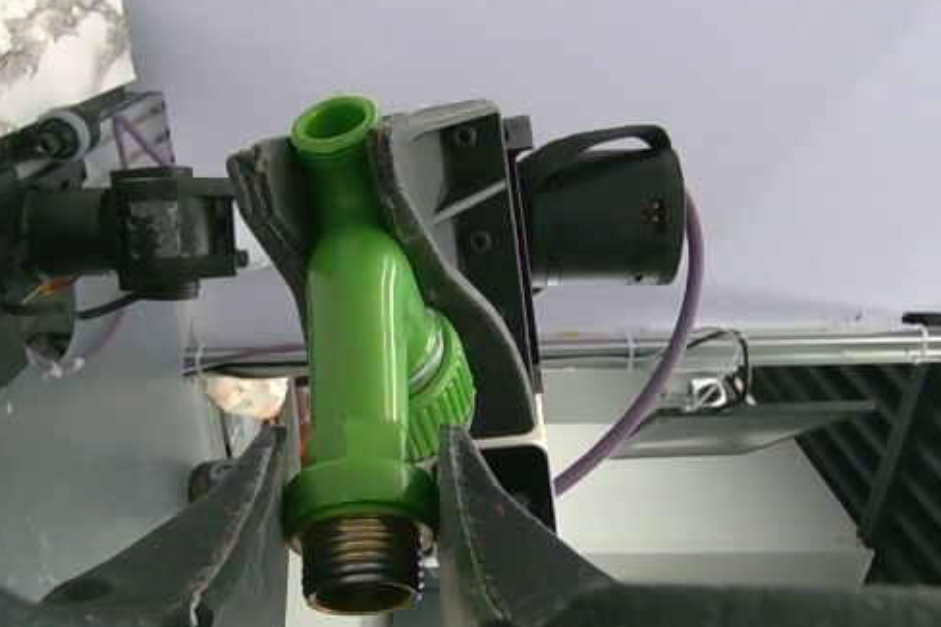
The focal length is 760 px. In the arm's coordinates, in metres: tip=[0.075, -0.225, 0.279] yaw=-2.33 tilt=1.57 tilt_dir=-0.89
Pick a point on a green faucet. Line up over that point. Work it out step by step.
Green faucet: pixel (390, 381)
Where the gripper would land: left of the image
Gap right in the image ≈ -0.012 m (measured parallel to the ground, though from here the point appears right of the landing spot)
Gap up in the image ≈ 0.005 m
Image right, in the arm's axes = (cos(yaw), sin(yaw)) = (cos(-2.33), sin(-2.33)) = (-0.688, -0.725)
Image up, in the arm's axes = (-sin(yaw), cos(yaw)) = (0.725, -0.688)
Move = gap right × image right + gap up × image up = -0.012 × (-0.688, -0.725) + 0.005 × (0.725, -0.688) = (0.012, 0.005) m
New position = tip + move = (0.075, -0.225) + (0.012, 0.005) = (0.087, -0.220) m
Distance to move = √(0.012² + 0.005²) = 0.013 m
Already lined up (within 0.02 m)? 0.013 < 0.02, so yes
